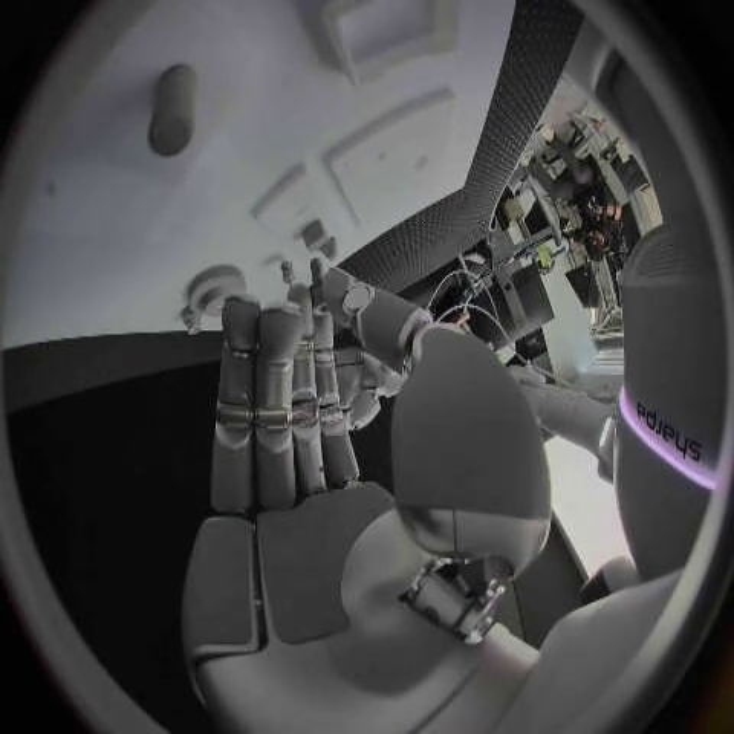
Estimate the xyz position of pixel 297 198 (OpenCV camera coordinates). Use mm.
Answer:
(-54, -112, 145)

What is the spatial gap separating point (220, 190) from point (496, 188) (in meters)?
0.419

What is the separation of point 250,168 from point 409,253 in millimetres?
356

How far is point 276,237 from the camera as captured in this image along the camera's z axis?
0.568 feet

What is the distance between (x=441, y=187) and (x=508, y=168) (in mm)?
152

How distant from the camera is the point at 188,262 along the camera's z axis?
5.02 inches

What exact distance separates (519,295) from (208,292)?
1.415m

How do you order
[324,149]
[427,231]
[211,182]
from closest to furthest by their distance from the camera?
[211,182], [324,149], [427,231]

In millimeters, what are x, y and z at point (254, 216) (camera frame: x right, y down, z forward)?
(-88, -98, 137)

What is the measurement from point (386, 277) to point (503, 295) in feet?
3.362

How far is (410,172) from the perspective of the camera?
17.2 cm

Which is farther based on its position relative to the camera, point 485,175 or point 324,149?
point 485,175

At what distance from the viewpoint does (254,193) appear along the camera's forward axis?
0.118 meters

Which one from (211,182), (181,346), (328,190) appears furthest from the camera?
(181,346)

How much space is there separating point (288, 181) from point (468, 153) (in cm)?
20.5

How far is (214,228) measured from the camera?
0.121 meters

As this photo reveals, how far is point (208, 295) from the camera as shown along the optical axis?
165 mm

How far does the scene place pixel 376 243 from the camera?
30.1 cm

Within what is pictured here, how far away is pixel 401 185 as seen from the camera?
18.9cm

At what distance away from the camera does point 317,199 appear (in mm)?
157

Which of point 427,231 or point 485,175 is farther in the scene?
point 427,231

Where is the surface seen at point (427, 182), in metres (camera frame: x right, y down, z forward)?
(0.078, -0.174, 0.200)

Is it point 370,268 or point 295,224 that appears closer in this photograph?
point 295,224
